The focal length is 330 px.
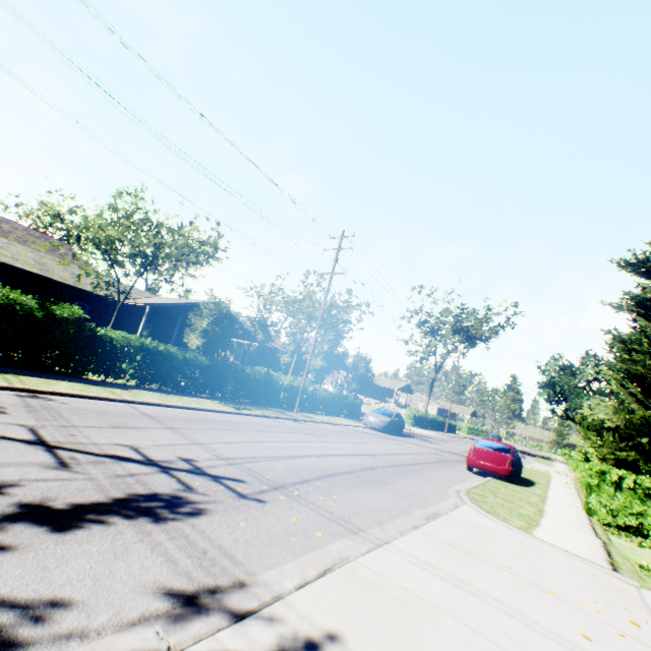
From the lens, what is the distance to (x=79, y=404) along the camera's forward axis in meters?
8.59

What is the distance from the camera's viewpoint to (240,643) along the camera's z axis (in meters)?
2.43

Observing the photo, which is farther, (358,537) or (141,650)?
(358,537)

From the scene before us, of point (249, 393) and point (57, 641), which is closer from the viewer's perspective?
point (57, 641)

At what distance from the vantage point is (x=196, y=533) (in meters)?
3.79

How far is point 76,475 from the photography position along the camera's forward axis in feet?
14.7

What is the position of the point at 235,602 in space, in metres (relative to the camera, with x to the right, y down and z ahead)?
(-0.79, 2.42, 2.84)

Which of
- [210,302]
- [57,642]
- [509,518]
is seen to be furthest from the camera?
[210,302]

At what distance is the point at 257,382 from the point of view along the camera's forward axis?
63.5 ft

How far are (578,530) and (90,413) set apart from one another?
1273cm

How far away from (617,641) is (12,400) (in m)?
11.3

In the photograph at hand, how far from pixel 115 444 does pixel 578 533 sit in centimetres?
1090

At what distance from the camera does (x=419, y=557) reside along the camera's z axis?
181 inches

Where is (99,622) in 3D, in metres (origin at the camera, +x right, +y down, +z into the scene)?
(-1.60, 2.10, 2.30)

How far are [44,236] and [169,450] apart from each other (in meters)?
49.5

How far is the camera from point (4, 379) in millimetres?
8633

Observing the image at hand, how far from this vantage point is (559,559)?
597 cm

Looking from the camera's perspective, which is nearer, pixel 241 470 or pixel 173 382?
pixel 241 470

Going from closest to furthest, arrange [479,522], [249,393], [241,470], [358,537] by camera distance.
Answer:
[358,537] → [241,470] → [479,522] → [249,393]

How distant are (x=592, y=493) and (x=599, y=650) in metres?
9.57

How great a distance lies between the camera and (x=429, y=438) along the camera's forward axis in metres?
28.3

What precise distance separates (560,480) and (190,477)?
78.5ft

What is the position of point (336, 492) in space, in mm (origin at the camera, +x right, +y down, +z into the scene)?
(218, 3412, 6637)
